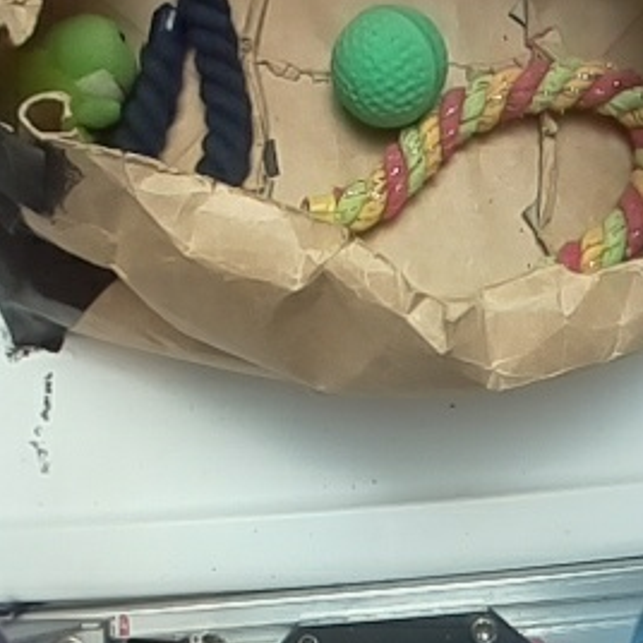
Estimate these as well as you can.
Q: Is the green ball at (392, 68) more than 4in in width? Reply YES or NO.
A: NO
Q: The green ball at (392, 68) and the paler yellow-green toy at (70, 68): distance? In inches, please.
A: 4.3in
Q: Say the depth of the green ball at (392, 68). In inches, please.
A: 10.8in
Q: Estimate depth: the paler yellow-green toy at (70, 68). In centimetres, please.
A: 26.5cm
